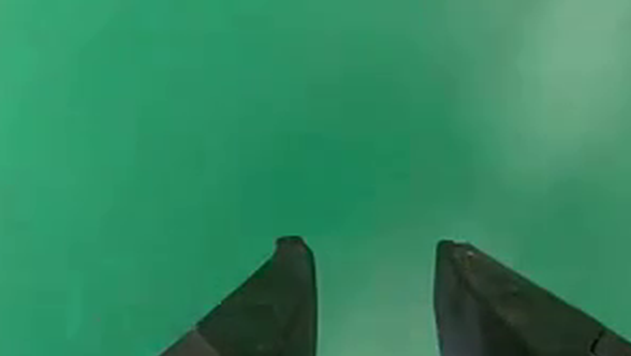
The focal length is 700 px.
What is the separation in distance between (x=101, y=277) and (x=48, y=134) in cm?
4.7

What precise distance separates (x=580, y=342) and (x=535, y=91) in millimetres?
136

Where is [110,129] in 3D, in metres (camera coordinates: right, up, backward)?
(-0.062, 0.015, -0.209)

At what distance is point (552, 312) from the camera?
0.081 meters

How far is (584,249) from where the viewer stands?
0.201 m

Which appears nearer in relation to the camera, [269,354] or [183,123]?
[269,354]

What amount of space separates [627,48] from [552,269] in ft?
0.218

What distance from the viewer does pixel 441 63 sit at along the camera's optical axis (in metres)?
0.199

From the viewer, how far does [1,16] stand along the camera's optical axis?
208 millimetres

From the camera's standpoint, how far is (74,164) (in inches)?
8.32

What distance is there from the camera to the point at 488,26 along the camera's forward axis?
0.197 m

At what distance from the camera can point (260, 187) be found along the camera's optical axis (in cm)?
20.7

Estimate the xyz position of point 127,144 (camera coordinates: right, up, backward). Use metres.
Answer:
(-0.057, 0.010, -0.209)

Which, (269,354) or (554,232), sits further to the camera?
(554,232)

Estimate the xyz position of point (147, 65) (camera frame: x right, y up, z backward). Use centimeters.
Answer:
(-5.0, 3.4, -20.6)

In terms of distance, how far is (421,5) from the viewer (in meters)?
0.198

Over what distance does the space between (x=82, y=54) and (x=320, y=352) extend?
115 millimetres

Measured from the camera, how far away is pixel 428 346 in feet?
0.683

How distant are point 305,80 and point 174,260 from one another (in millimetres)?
67

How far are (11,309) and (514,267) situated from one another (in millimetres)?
154
